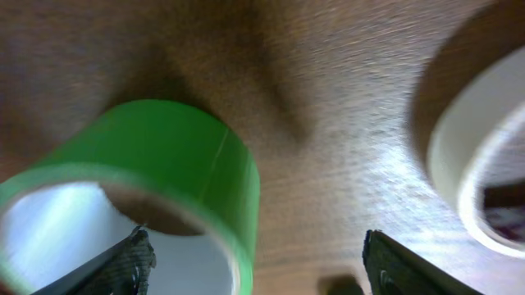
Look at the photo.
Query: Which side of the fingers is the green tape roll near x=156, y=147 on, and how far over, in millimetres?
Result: Close to 33 millimetres left.
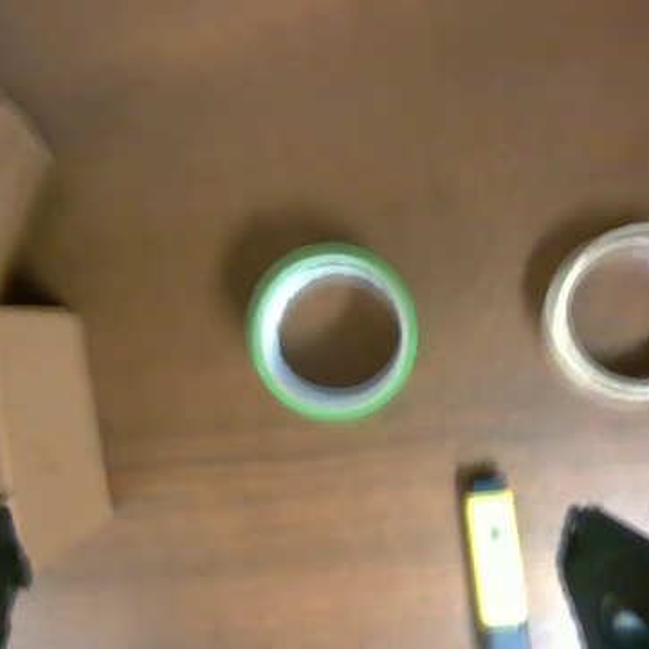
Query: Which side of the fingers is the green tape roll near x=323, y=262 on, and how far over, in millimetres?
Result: Close to 14 millimetres right.
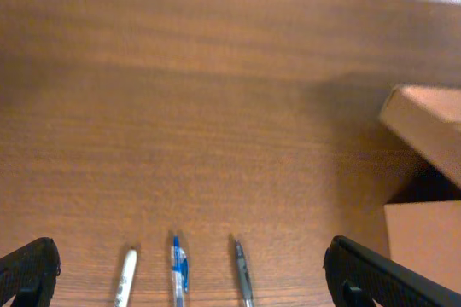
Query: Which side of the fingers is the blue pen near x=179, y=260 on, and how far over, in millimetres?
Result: Close to 16 millimetres left.
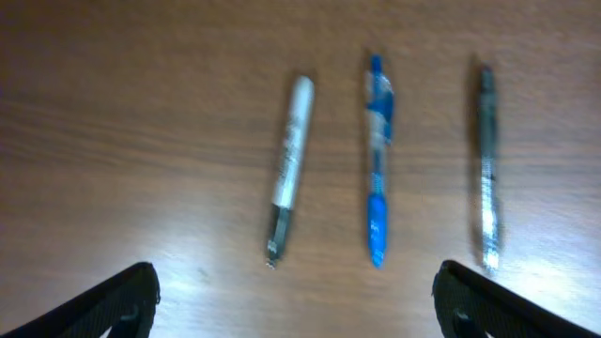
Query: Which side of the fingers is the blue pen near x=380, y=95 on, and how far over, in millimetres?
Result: Close to 49 millimetres right.
